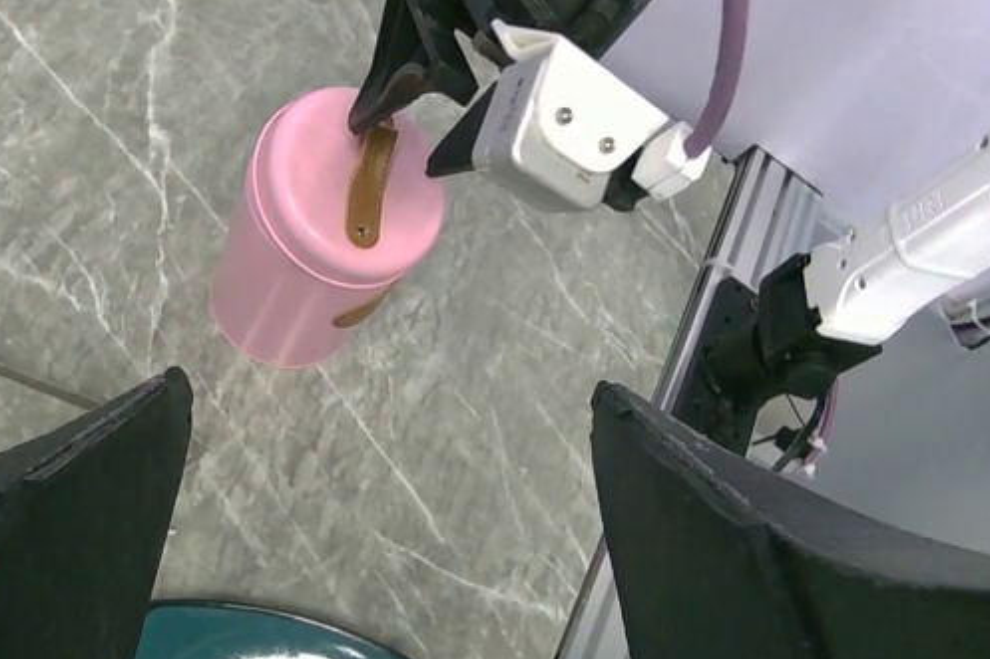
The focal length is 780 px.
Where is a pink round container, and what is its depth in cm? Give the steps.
Pixel: (295, 283)
Opposite edges: (246, 194), (401, 275)
Span in the image = √((401 − 246)² + (275 − 194)²) = 175 px
True span ≈ 9.1 cm
Distance = focal length × true span / span in the image = 780 × 9.1 / 175 = 40.6 cm
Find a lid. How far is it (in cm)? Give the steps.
Pixel: (305, 164)
Opposite edges: (260, 142), (436, 236)
Span in the image = √((436 − 260)² + (236 − 142)²) = 200 px
True span ≈ 10.5 cm
Distance = focal length × true span / span in the image = 780 × 10.5 / 200 = 41.0 cm
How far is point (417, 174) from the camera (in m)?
0.428
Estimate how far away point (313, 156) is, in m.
0.397
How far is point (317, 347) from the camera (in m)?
0.506
